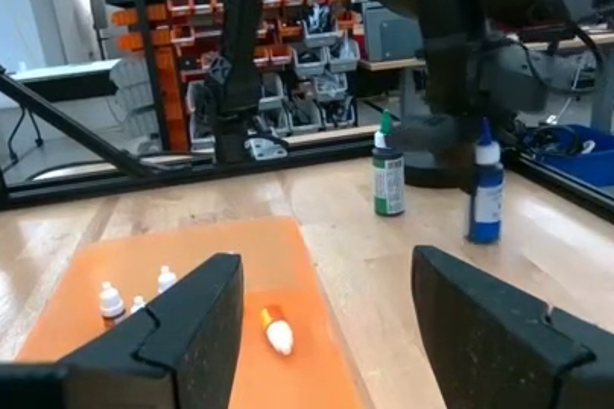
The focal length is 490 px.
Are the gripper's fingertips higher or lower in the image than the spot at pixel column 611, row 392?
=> higher
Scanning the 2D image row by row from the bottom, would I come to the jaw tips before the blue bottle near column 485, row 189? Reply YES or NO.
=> YES
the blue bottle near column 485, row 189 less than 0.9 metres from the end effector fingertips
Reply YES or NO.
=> YES
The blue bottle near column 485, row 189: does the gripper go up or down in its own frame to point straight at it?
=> down
